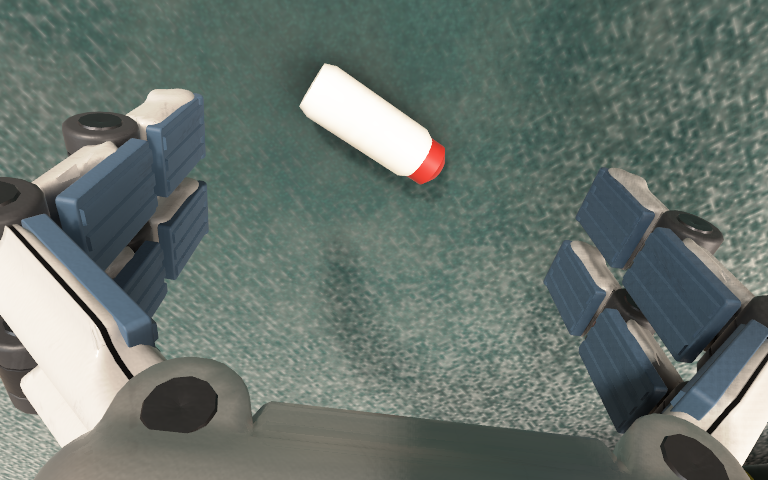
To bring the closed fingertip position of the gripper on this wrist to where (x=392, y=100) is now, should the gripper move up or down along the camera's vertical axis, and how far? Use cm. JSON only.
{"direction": "up", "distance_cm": 5.4}

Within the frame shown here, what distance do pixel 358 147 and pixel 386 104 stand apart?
0.076 ft

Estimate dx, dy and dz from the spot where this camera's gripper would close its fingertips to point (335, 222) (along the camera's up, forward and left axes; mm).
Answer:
(-3, 110, 31)

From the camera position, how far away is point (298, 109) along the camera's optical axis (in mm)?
221

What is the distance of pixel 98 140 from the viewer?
96mm

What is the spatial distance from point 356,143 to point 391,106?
0.023m

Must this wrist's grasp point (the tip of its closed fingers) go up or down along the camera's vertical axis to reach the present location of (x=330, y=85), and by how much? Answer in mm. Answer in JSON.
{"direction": "up", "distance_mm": 52}

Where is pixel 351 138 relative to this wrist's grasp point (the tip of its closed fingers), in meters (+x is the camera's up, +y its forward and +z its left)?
(0.033, 0.057, 0.018)

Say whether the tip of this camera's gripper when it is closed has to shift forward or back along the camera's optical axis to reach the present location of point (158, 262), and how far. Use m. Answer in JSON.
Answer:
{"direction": "back", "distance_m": 0.032}

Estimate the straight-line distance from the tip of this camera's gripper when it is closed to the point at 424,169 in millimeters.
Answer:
71

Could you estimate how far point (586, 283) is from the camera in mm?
140

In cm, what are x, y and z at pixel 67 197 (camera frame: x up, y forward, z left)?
(0.7, 7.8, 5.5)

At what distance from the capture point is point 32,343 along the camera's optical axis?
0.204ft

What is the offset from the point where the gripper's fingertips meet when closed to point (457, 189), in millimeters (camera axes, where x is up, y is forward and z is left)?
(14, 98, -36)

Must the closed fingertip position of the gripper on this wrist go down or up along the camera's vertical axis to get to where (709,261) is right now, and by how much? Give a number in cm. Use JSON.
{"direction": "down", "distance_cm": 1.8}

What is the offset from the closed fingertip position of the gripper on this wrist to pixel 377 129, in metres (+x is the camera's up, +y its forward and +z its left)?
(0.036, 0.054, 0.007)

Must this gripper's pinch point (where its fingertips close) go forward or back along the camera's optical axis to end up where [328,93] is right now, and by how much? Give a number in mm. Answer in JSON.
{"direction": "forward", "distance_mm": 45}

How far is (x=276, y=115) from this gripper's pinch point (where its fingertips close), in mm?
105

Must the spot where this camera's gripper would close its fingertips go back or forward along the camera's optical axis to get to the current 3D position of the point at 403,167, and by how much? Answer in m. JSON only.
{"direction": "forward", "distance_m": 0.064}

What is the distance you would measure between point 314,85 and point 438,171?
0.229 ft
